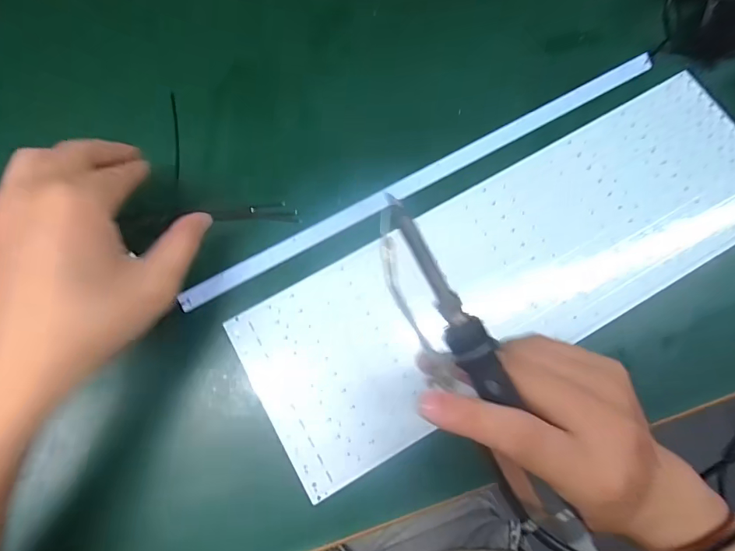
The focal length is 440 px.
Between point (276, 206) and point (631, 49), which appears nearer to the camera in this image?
point (276, 206)

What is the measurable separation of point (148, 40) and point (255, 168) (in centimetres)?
28.4

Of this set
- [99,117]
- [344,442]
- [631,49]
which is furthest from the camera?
[99,117]

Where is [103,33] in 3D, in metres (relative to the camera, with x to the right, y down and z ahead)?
(-0.273, -0.250, 0.440)

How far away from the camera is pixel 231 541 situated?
319mm

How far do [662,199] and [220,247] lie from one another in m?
0.323

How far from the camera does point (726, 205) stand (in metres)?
0.334

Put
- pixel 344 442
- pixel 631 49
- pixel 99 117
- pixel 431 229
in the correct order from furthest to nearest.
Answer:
pixel 99 117, pixel 631 49, pixel 431 229, pixel 344 442

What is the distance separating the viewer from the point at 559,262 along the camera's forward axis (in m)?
0.319

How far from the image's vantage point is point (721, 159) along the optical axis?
34.5 cm

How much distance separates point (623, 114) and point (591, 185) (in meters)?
0.067

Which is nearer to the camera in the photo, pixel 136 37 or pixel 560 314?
pixel 560 314

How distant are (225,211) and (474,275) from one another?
0.610 feet

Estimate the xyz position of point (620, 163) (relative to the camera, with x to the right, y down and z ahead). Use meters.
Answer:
(0.187, -0.083, 0.341)

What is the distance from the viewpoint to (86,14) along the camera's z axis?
42.1cm

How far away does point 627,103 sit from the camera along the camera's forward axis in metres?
0.354

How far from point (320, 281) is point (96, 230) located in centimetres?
14.4

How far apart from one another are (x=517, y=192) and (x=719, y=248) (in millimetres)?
145

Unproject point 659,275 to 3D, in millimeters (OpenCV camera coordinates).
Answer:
(200, 0, 317)

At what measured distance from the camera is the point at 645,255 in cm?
31.8

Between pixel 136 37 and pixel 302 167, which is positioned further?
pixel 136 37

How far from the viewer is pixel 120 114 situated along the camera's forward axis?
47.3 centimetres

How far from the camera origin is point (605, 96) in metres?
0.355
